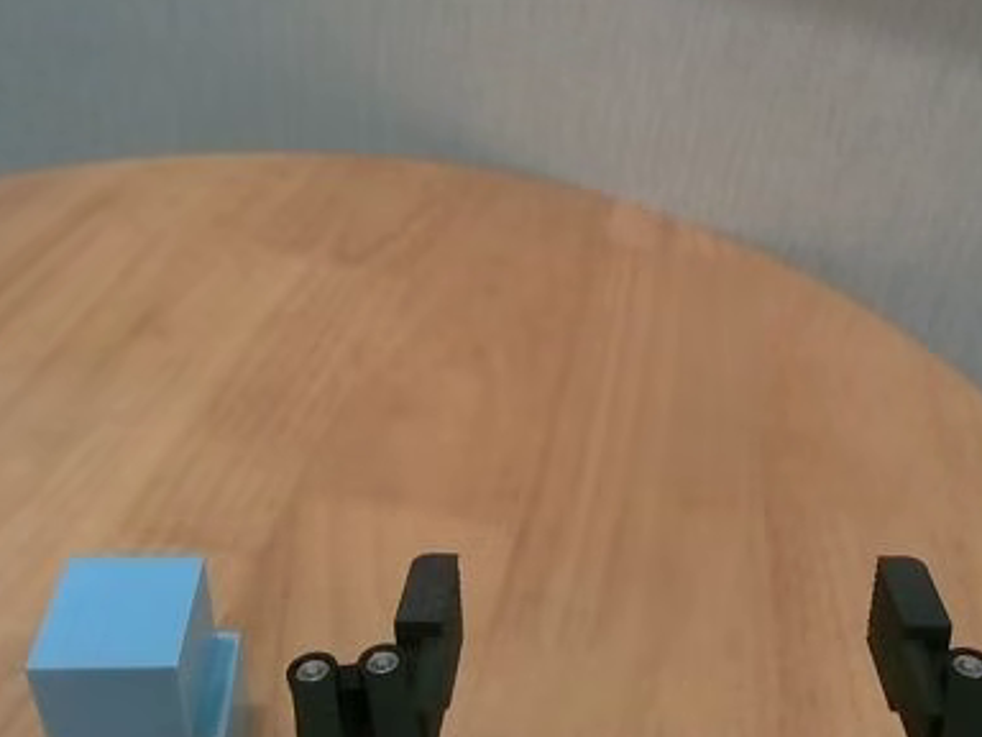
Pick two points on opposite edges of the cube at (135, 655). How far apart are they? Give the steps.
Real size ≈ 3.5 cm
Edges: (29, 655), (205, 655)
Size in the image = 205 - 29 = 176 px
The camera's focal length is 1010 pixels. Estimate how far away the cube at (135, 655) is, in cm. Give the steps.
Distance = focal length × real size / size in the image = 1010 × 3.5 / 176 = 20.1 cm
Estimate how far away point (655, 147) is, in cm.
50.9
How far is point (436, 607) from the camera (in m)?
0.153
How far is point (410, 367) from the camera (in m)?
0.396
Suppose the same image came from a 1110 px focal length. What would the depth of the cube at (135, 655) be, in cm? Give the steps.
Distance = focal length × real size / size in the image = 1110 × 3.5 / 176 = 22.1 cm
